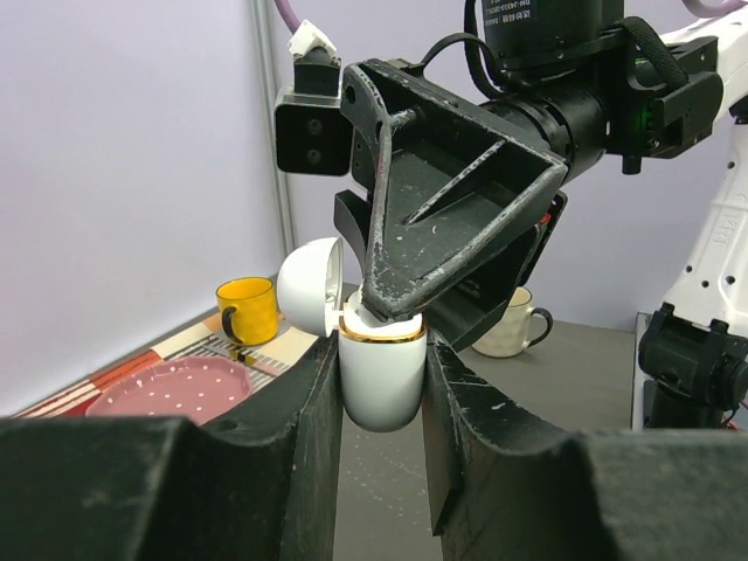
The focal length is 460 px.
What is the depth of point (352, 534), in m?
0.408
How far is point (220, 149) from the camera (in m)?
0.862
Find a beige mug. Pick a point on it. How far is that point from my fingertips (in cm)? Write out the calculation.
Where the fingertips would meet: pixel (383, 340), depth: about 14.9 cm
Beige mug: pixel (505, 341), depth: about 65.2 cm
Forward = object depth - fingertip depth = 65.2 - 14.9 = 50.3 cm
Right of the fingertips: about 17.8 cm
Down from the fingertips: about 6.7 cm
Total distance = sqrt(forward^2 + right^2 + down^2) = sqrt(50.3^2 + 17.8^2 + 6.7^2) = 53.8 cm
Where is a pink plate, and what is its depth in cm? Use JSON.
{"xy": [199, 388], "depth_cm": 60.5}
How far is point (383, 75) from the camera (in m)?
0.182
